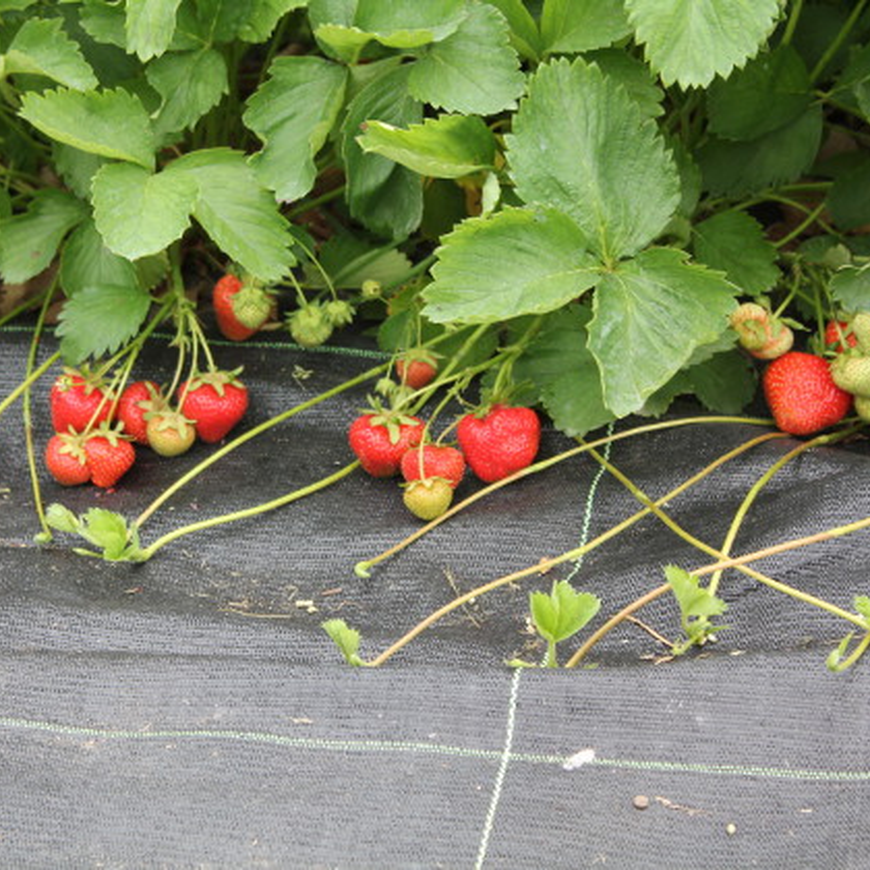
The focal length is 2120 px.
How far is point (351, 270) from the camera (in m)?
1.051
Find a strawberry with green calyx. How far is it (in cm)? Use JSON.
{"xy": [804, 394], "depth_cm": 93.2}
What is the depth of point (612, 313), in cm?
85.6
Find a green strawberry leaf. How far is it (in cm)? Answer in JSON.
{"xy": [593, 158], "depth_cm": 86.8}
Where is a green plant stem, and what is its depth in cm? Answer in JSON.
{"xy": [560, 558], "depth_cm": 88.1}
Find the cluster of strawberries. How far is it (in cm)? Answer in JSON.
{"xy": [133, 421], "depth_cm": 101.1}
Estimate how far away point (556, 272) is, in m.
0.860
